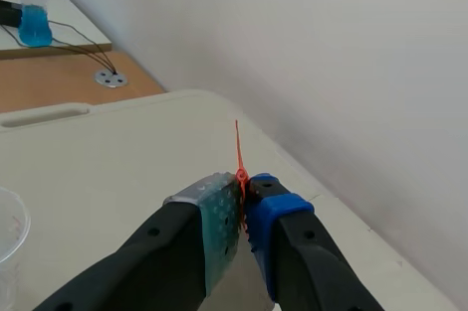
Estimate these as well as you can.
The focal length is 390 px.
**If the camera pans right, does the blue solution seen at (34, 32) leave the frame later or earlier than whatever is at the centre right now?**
Earlier

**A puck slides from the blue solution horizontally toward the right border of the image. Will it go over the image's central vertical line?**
Yes

